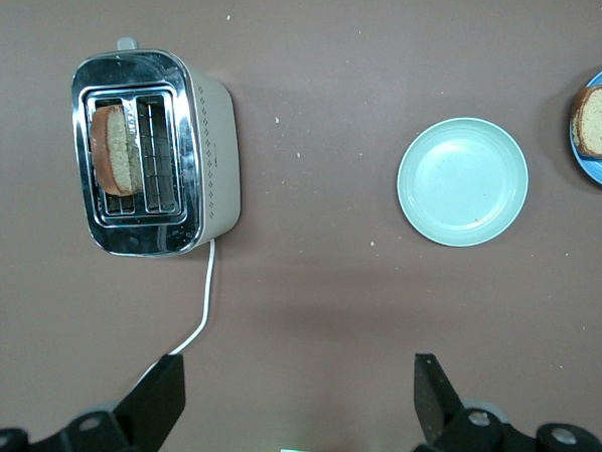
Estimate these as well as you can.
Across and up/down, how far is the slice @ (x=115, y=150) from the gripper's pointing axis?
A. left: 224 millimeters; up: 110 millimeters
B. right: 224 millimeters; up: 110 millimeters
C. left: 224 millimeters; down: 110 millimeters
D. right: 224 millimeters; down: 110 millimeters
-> A
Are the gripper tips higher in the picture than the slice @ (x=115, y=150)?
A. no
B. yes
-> A
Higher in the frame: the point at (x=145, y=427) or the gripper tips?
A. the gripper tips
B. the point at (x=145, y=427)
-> A
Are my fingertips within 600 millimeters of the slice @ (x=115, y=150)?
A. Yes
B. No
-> A
